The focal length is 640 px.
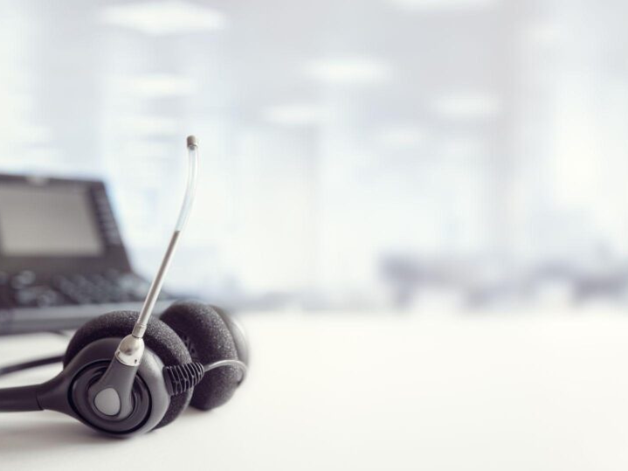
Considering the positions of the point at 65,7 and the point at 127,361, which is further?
the point at 65,7

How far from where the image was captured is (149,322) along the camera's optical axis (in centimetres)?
39

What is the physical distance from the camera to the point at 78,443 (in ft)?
1.22

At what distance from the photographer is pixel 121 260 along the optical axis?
1.00 meters

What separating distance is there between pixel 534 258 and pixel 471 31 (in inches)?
43.5

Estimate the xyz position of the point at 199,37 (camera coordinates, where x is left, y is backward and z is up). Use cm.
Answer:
(52, -288, 89)

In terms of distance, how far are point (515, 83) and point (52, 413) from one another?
2.99 metres

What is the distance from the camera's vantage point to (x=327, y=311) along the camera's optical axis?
2.90 metres

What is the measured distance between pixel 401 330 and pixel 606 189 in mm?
2449

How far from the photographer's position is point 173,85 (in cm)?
291

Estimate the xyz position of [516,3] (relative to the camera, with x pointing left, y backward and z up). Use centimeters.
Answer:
(-96, -306, 110)

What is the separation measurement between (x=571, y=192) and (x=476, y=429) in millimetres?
2929

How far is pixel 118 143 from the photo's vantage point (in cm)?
293

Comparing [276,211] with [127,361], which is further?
[276,211]

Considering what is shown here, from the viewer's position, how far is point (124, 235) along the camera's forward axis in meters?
1.04

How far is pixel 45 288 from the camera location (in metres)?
0.87

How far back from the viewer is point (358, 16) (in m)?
2.98

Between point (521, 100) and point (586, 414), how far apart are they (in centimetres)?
282

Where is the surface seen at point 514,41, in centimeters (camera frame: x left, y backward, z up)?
(-95, -306, 92)

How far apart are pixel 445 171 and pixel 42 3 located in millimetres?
1973

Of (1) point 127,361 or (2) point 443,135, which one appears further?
(2) point 443,135
